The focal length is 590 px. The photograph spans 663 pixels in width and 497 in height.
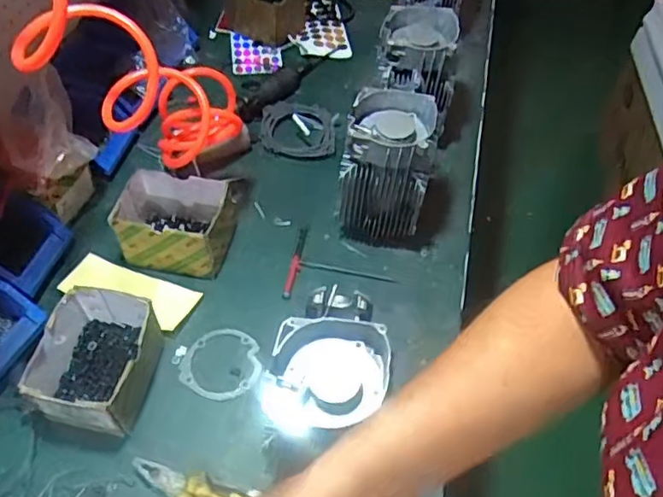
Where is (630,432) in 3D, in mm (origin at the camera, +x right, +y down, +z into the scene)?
(130, 80, 258)

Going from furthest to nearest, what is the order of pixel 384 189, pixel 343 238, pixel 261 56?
1. pixel 261 56
2. pixel 343 238
3. pixel 384 189

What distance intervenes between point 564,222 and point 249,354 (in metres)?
1.72

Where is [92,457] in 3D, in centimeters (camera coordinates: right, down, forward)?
(-27.7, 24.2, 68.6)

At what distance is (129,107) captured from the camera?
3.125ft

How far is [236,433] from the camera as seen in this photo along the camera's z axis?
72.8 cm

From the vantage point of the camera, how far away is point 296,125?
3.317 feet

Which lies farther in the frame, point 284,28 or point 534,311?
point 284,28

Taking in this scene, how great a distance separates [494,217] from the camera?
7.074ft

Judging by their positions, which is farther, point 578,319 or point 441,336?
point 441,336

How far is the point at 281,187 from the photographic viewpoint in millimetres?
958

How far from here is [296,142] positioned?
1008mm

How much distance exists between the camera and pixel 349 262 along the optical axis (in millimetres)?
883

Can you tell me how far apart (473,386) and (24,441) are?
22.26 inches

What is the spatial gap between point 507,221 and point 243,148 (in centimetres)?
144.3

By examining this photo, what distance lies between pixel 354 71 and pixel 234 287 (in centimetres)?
52.7

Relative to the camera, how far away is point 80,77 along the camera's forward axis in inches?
36.91

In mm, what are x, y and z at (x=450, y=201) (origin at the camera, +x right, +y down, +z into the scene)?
(193, -77, 957)

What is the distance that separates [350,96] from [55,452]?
2.408 feet

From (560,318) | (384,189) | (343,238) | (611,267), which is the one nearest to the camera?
(611,267)

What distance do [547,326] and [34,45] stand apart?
475mm

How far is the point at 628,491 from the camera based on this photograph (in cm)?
24.3
